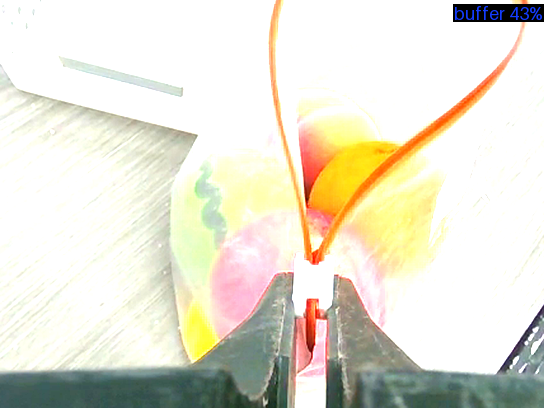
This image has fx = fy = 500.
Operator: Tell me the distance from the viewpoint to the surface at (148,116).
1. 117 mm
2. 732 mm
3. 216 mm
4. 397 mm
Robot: 4
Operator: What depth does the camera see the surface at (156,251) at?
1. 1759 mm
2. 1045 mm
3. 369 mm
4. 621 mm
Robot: 3
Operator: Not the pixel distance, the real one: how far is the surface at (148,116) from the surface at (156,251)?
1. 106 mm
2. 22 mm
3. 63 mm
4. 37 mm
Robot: 1
